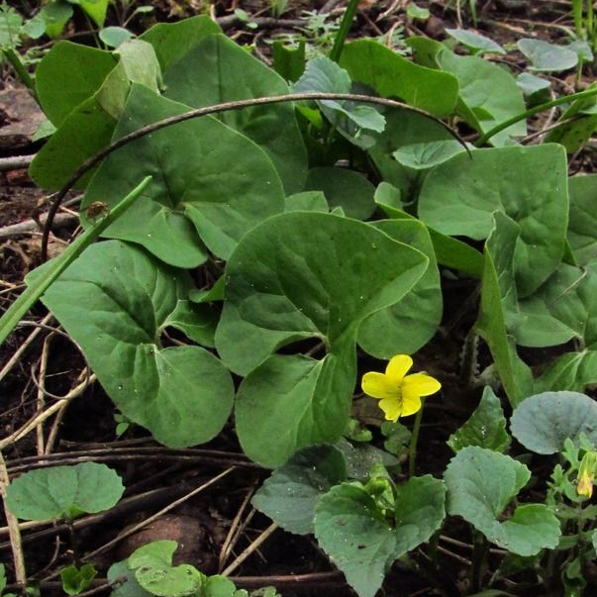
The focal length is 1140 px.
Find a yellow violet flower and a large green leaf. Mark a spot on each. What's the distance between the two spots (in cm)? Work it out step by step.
Yellow violet flower: at (400, 387), depth ~ 26.8 cm
Large green leaf: at (299, 308), depth ~ 28.7 cm
Offset in the image plane ~ 3.3 cm
Depth offset = 28.7 - 26.8 = 1.9 cm
Distance = sqrt(offset in the image plane**2 + depth offset**2) = sqrt(3.3**2 + 1.9**2) = 3.8 cm
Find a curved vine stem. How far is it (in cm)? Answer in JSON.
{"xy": [224, 110], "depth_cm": 28.8}
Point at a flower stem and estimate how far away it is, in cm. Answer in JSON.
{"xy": [415, 440], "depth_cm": 28.2}
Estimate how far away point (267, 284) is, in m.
0.285
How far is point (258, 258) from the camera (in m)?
0.283
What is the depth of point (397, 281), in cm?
26.9
